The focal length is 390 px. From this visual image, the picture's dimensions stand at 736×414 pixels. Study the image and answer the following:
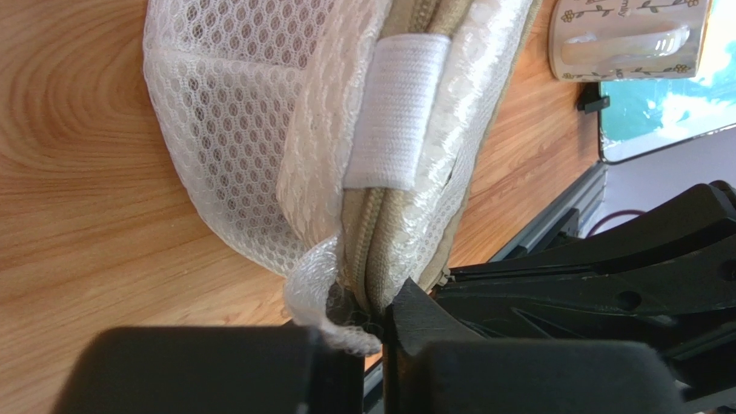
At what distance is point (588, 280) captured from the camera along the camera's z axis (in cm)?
15.7

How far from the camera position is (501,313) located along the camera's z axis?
17.5 cm

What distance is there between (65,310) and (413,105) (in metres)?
0.117

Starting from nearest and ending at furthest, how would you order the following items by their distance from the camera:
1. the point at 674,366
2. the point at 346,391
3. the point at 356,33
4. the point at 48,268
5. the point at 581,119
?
the point at 346,391 → the point at 356,33 → the point at 48,268 → the point at 674,366 → the point at 581,119

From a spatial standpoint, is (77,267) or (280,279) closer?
(77,267)

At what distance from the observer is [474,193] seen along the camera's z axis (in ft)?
1.009

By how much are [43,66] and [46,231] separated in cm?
4.4

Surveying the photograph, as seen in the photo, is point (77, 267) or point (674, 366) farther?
point (674, 366)

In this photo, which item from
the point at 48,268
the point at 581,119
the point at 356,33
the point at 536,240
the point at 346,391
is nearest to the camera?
the point at 346,391

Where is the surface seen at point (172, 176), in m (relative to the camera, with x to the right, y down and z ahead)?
(-0.066, -0.010, 0.134)

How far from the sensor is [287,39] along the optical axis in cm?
11.0

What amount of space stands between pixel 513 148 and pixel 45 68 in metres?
0.331

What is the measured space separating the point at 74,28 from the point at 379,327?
4.48 inches

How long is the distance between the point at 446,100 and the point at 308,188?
1.56 inches

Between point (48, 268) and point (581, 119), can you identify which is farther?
point (581, 119)

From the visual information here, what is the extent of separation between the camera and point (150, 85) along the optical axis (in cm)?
12.0

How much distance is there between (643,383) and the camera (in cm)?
3.0

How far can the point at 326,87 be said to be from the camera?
92mm

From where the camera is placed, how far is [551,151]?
0.437m

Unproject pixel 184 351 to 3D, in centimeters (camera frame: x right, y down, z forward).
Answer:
(-1.5, 1.2, 3.3)

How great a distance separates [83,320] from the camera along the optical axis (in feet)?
0.396

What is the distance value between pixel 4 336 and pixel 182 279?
0.047 m

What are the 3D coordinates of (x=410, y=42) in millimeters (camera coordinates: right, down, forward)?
(9, -34, 82)
